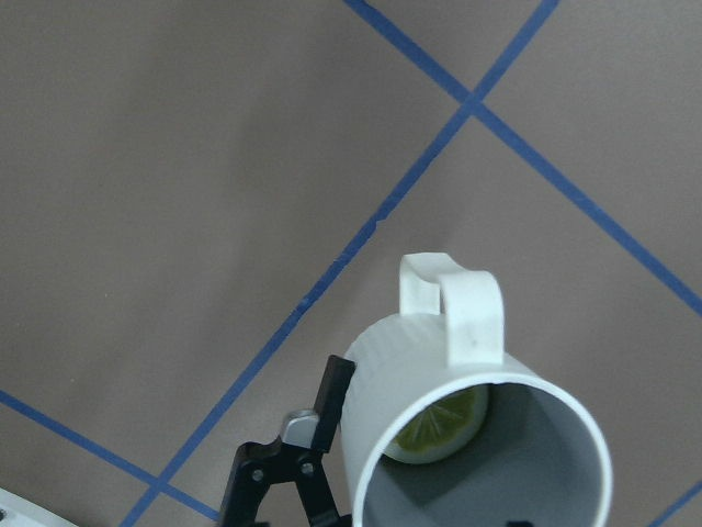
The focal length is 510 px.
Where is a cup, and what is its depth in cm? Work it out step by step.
Location: (425, 356)
Edges: (348, 390), (563, 390)
Size in the image = 563 - 348 = 215 px
Real size ≈ 8.3 cm
Depth = focal length × real size / size in the image = 510 × 8.3 / 215 = 19.7 cm
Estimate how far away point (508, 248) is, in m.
0.381
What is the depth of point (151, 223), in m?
0.365
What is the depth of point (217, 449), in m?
0.424
